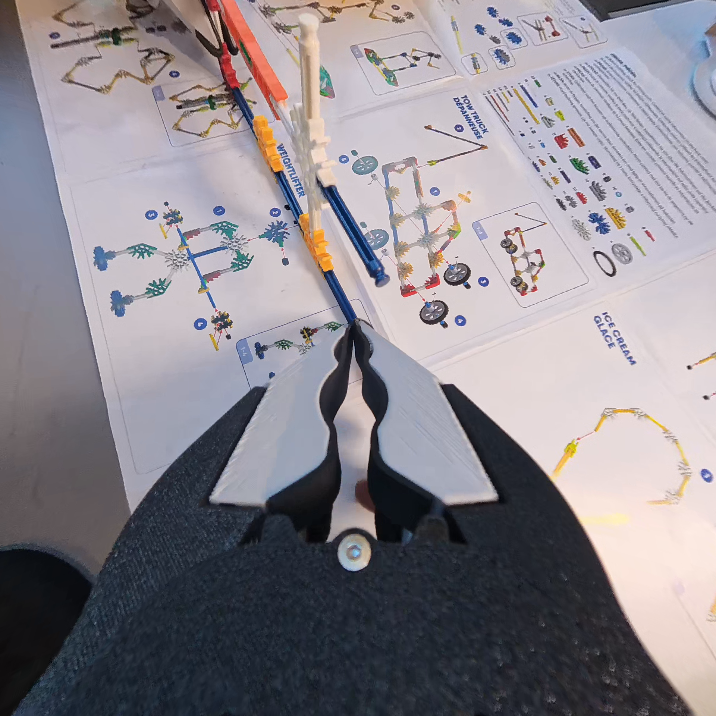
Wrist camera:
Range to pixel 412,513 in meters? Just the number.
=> 0.070
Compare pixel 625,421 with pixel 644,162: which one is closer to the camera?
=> pixel 625,421
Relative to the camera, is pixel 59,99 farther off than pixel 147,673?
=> yes
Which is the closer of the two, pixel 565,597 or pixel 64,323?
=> pixel 565,597
